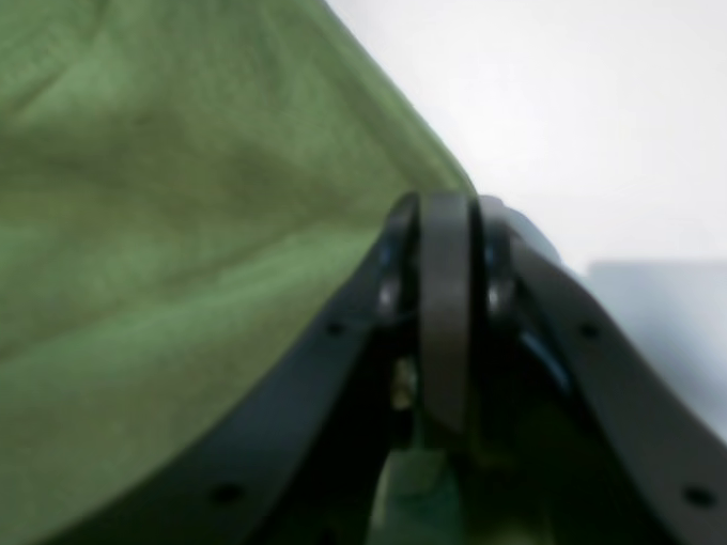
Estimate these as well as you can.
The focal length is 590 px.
Between the point at (x=648, y=516) and the point at (x=485, y=32), the object deeper in the scene is the point at (x=485, y=32).
The point at (x=559, y=126) appears at a camera distance of 4.5 inches.
The range from the camera to the point at (x=545, y=143) is 4.5 inches.
The point at (x=559, y=61) lies at roughly 4.5 inches from the camera.
The point at (x=718, y=231) appears at a camera distance of 4.2 inches.
